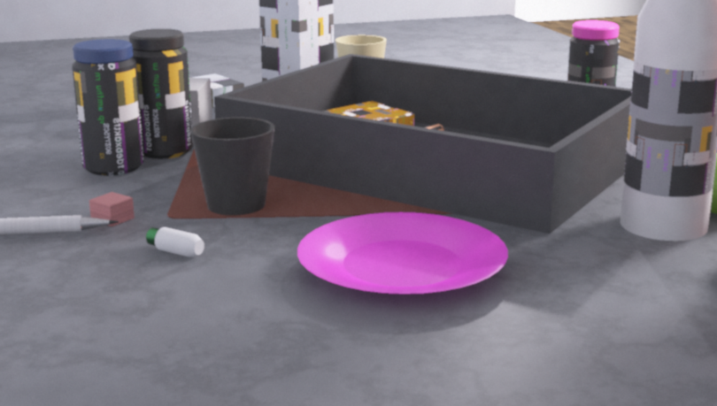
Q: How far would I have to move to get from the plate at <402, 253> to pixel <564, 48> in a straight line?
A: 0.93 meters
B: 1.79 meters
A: A
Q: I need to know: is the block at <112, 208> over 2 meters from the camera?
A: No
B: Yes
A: A
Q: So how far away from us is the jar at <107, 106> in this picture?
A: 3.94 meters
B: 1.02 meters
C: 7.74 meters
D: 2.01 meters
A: B
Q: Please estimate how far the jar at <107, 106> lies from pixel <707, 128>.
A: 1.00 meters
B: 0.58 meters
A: B
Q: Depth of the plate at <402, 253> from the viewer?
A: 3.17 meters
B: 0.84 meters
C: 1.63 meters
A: B
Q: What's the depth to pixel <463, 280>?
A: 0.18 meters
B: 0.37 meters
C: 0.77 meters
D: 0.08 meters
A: C
